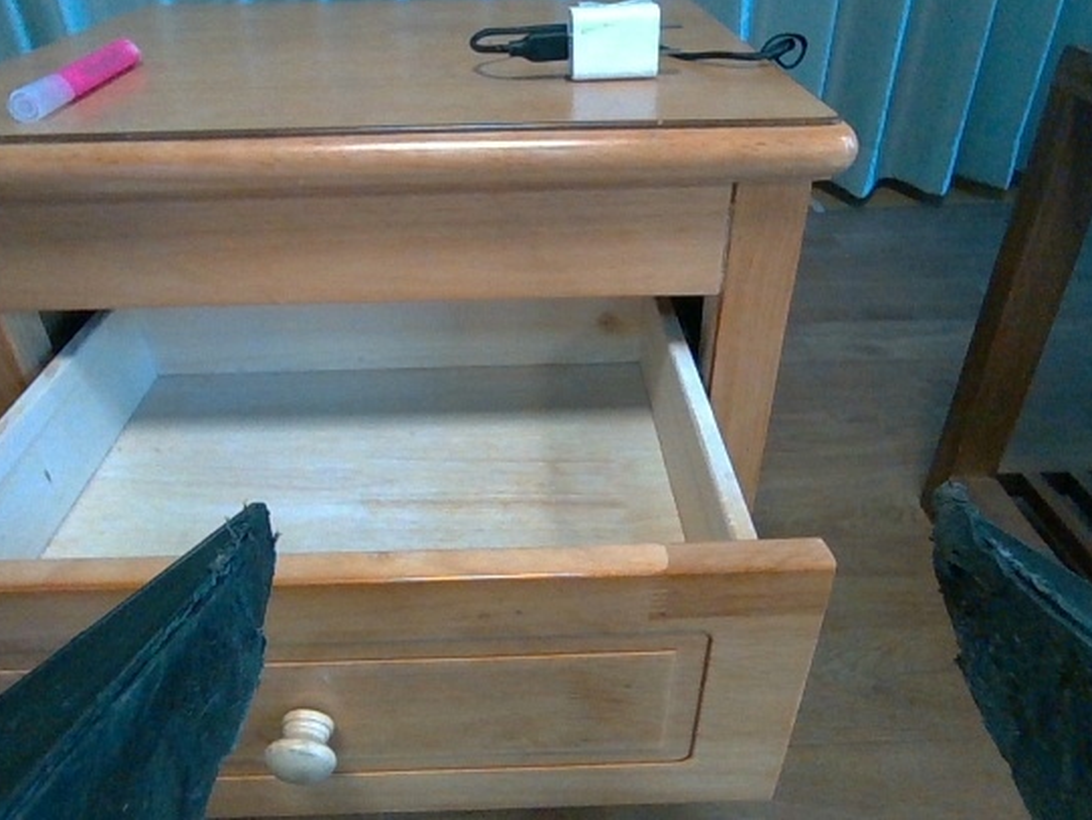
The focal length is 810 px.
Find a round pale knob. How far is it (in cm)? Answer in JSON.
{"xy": [301, 760], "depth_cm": 26.7}
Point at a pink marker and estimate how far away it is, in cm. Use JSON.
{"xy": [116, 57], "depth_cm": 45.7}
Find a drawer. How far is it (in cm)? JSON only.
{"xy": [533, 608], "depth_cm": 25.9}
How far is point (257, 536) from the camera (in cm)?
9.6
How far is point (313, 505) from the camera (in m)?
0.431
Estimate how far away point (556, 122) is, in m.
0.364
